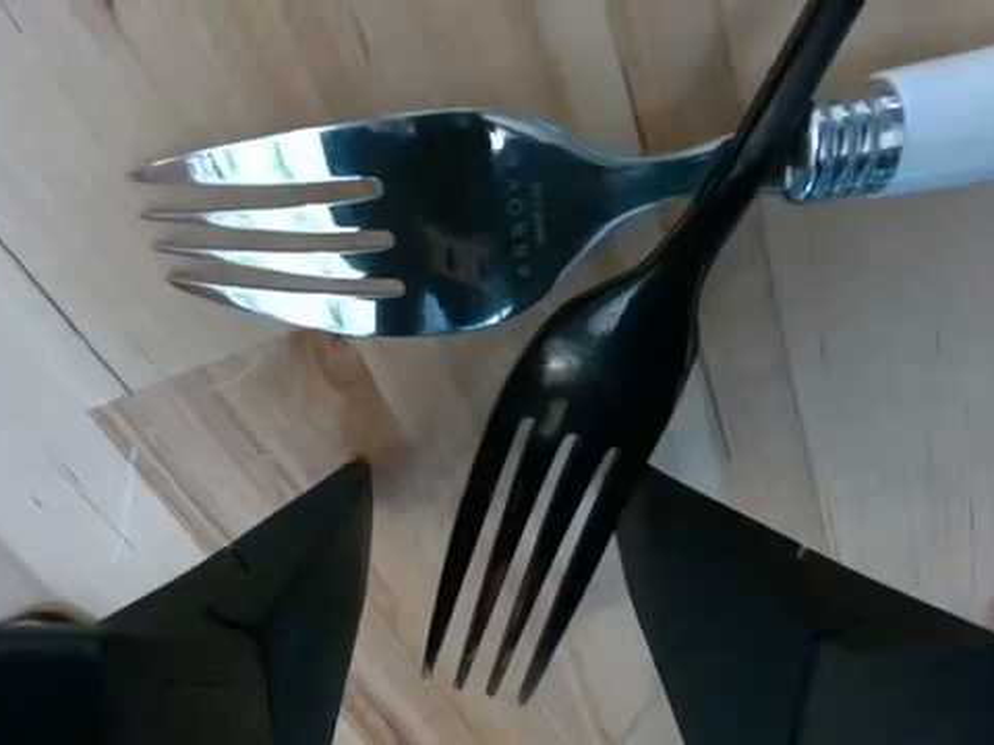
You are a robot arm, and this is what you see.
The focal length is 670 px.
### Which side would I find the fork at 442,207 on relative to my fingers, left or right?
left

